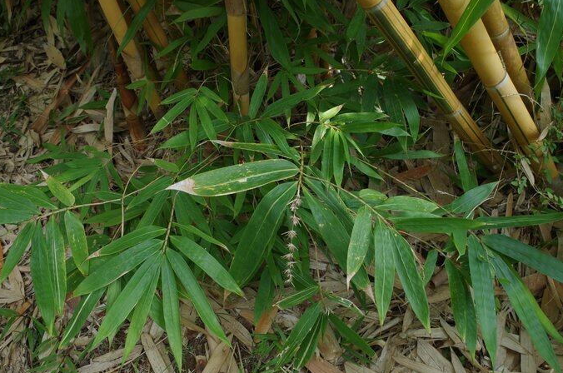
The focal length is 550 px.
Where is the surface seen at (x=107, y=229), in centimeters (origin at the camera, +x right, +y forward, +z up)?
(-42, 131, -10)

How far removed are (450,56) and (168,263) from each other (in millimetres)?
740

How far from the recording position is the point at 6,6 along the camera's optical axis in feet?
5.04

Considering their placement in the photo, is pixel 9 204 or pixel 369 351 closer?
pixel 9 204

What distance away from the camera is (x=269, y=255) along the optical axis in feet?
3.50

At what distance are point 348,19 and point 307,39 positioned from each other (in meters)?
0.14

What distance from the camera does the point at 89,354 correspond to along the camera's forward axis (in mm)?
1294

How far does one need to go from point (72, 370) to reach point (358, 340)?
675 millimetres

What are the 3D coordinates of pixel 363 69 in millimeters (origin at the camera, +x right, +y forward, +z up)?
(166, 1104, 237)

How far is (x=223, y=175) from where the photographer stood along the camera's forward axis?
677mm

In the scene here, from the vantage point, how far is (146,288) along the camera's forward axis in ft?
2.45

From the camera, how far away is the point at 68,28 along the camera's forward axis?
61.5 inches

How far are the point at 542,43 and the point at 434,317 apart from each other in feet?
2.43

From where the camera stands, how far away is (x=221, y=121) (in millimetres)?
998

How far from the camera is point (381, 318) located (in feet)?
2.26

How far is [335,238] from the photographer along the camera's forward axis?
0.74 m

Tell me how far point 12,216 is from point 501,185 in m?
0.98

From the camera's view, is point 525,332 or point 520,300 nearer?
point 520,300

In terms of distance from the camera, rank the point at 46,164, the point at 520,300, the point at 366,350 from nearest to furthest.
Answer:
the point at 520,300, the point at 366,350, the point at 46,164

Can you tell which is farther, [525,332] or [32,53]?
[32,53]

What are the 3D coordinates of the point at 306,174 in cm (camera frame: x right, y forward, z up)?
(3, 77, 2)

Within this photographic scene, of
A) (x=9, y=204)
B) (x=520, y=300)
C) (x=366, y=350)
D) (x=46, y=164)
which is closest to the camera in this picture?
(x=9, y=204)

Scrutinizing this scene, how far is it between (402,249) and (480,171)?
1.93ft
